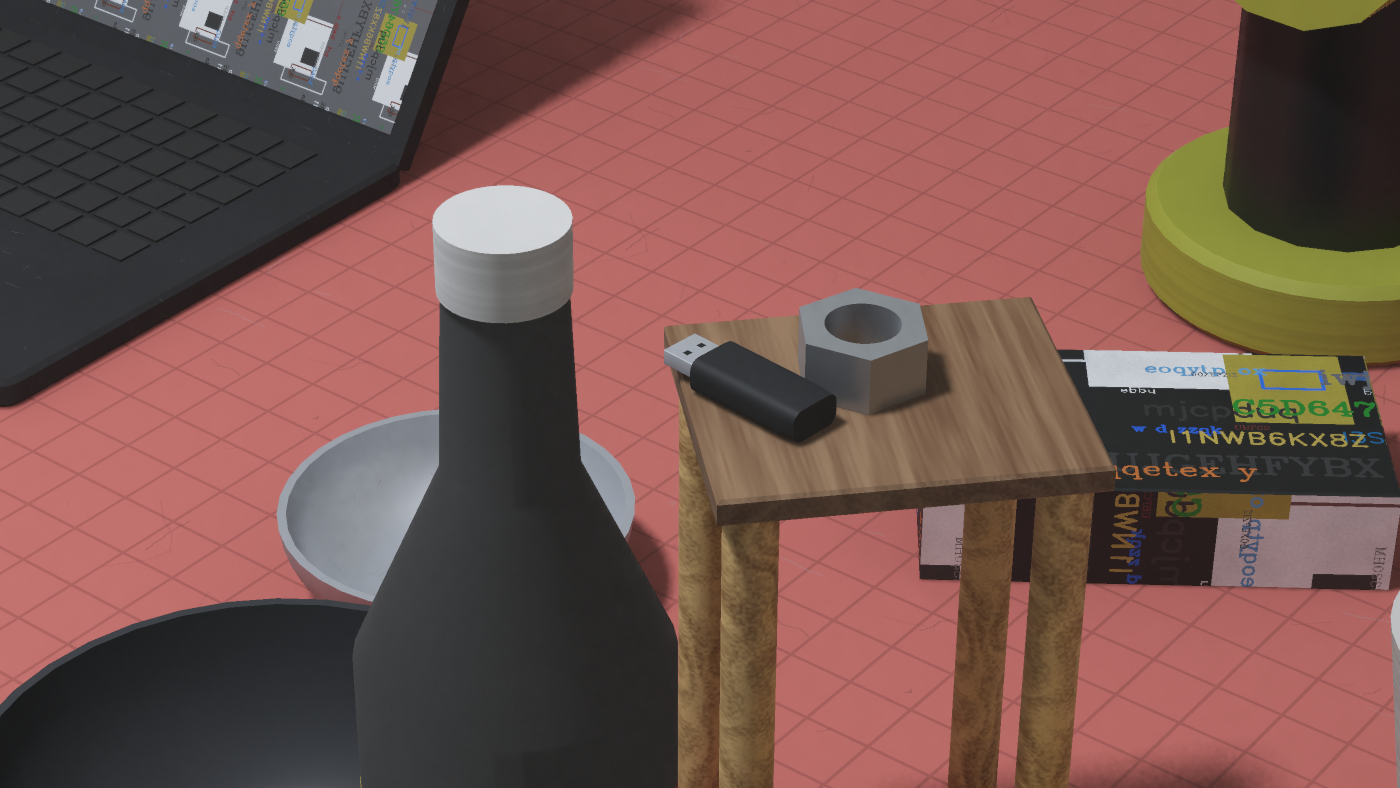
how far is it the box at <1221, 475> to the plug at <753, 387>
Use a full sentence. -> The real-world distance between the box at <1221, 475> and the plug at <753, 387> is approximately 295mm.
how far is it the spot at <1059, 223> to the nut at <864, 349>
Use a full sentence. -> The real-world distance between the spot at <1059, 223> and the nut at <864, 349> is approximately 482mm.
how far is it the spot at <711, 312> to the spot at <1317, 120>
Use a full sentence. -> The real-world distance between the spot at <711, 312> and the spot at <1317, 120> is approximately 240mm.
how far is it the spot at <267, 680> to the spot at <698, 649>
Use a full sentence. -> The real-world distance between the spot at <267, 680> and the spot at <698, 649> is approximately 144mm.
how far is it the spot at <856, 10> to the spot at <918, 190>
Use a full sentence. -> The real-world distance between the spot at <856, 10> and the spot at <918, 190> is approximately 171mm.
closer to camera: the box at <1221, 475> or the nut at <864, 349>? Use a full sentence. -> Depth-wise, of the box at <1221, 475> and the nut at <864, 349>, the nearer is the nut.
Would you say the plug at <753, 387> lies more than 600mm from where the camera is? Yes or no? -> Yes
